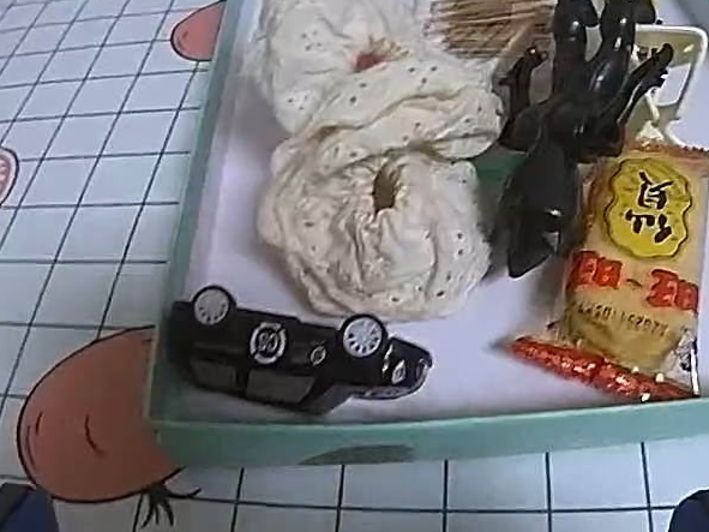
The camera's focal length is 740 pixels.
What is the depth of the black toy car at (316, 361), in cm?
20.5
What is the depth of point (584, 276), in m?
0.208
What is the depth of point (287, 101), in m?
0.221
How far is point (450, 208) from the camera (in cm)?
21.7
